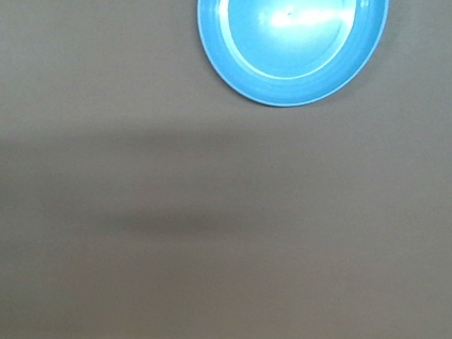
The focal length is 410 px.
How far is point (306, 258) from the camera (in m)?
0.548
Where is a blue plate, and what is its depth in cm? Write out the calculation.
Pixel: (289, 32)
Edges: (200, 36), (380, 36)
Size in the image = 380 − 200 = 180 px
True size ≈ 19.0 cm
Depth = focal length × true size ÷ size in the image = 410 × 19.0 ÷ 180 = 43.3 cm
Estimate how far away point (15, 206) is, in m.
0.581
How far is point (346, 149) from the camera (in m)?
0.494
